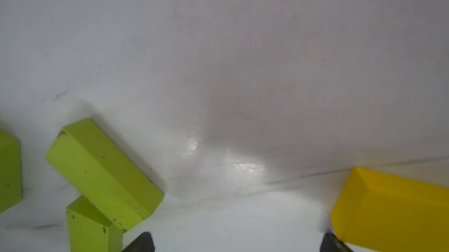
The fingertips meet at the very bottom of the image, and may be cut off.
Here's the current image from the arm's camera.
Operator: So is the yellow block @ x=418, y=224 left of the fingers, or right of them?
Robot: right
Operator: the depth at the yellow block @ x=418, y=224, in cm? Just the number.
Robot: 7.0
